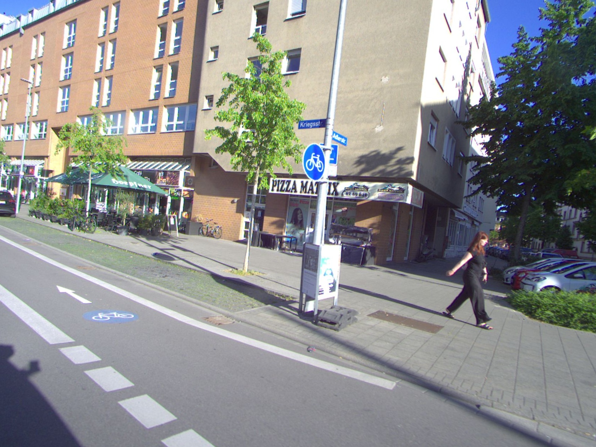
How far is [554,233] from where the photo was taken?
73.7 meters

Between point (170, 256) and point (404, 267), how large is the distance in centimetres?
1136

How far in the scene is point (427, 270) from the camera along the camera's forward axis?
59.6 feet

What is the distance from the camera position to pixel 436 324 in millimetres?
6932

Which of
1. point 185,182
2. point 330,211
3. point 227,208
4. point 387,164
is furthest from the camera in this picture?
point 185,182

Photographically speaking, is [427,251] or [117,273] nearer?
[117,273]

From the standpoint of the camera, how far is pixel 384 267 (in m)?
16.9

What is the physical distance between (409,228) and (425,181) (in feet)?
18.2

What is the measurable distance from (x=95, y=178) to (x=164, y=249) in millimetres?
8040

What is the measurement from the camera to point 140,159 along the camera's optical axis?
27.1 m

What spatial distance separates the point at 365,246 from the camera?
16414mm

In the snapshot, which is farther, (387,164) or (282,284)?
(387,164)

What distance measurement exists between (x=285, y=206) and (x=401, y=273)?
7.21m

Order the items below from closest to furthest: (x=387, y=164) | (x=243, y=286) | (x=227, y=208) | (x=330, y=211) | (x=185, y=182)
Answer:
(x=243, y=286), (x=387, y=164), (x=330, y=211), (x=227, y=208), (x=185, y=182)

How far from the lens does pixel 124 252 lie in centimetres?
1284

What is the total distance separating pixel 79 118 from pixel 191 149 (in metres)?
15.0

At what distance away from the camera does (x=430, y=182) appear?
696 inches

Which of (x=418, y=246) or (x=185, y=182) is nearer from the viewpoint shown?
(x=418, y=246)

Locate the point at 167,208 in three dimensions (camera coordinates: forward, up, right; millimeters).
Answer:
(25136, 1026, -9013)

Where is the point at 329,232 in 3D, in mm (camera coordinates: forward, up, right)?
(18376, -424, 1576)

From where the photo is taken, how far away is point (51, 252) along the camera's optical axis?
1172cm

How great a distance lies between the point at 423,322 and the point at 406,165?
9.26 metres

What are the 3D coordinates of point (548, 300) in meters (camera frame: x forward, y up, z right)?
(8.87, -1.75, 5.91)
